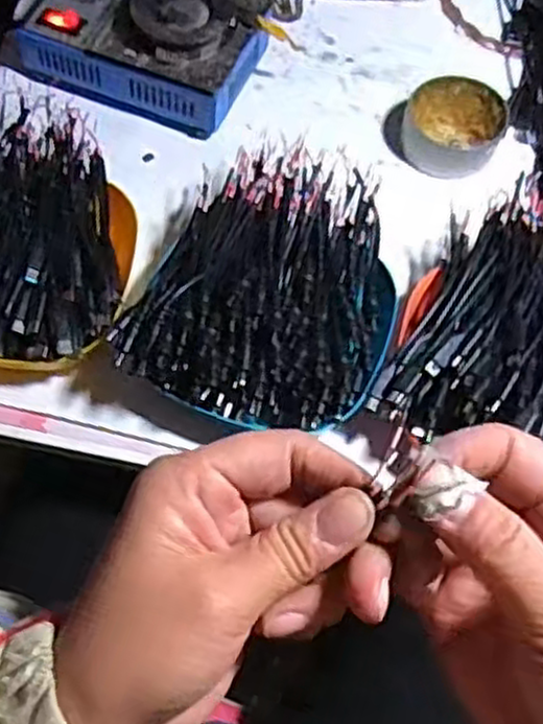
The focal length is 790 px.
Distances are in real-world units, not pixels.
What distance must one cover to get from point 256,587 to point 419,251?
1.111 feet

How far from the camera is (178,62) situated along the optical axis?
0.541 metres

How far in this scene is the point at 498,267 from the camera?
0.458 m

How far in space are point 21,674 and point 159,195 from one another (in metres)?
0.361

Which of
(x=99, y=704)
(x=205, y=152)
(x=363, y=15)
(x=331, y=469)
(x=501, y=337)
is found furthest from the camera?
(x=363, y=15)

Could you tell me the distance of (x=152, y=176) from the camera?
53.2 cm

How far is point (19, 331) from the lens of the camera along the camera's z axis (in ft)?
1.424

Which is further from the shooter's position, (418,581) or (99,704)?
(418,581)

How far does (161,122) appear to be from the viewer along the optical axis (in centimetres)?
55.0

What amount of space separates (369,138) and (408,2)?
0.447ft

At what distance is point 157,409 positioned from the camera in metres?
0.452

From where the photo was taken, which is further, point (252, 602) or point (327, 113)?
point (327, 113)

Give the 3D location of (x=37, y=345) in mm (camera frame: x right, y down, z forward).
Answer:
(-129, -9, 425)

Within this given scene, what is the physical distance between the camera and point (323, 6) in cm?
62.8

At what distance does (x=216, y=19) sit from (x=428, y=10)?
176mm

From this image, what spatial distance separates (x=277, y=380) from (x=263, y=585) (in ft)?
0.617

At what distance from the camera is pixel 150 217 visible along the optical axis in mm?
518

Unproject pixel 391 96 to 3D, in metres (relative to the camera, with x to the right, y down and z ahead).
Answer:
(0.080, -0.181, 0.587)

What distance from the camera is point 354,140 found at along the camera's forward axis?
22.11 inches

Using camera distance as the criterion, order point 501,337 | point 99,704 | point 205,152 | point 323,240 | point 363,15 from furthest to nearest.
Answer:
point 363,15, point 205,152, point 323,240, point 501,337, point 99,704

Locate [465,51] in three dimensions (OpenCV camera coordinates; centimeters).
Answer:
(13.4, -21.7, 61.0)

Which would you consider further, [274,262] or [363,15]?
[363,15]

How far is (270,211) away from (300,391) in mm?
112
